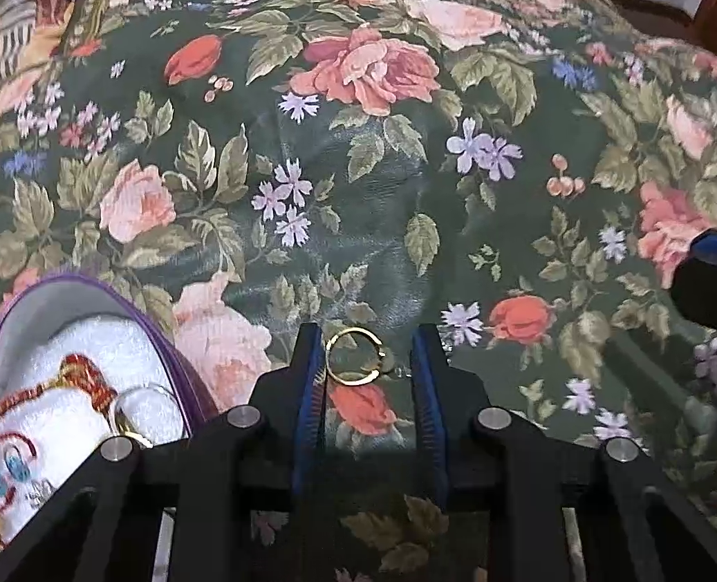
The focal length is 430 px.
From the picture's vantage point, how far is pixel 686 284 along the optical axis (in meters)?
0.087

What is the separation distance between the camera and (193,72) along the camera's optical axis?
0.155 metres

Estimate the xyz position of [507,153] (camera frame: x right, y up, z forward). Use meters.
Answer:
(0.055, 0.050, 0.144)

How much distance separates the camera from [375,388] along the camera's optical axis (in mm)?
127

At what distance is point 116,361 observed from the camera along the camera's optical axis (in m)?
0.101

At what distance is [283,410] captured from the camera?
87mm

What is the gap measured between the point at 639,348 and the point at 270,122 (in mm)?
164

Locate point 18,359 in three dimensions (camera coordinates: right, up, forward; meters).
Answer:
(-0.099, -0.024, 0.094)

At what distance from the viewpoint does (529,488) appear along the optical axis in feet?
0.204

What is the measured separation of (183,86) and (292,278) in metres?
0.098

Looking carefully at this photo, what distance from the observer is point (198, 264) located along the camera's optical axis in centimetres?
13.9

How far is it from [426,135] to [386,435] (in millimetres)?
100

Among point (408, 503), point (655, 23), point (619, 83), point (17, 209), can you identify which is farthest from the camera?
point (655, 23)

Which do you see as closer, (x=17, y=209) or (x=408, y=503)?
(x=408, y=503)

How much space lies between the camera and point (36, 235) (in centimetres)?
13.7

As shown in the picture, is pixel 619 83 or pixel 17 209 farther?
pixel 619 83

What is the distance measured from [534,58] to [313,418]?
0.177 m
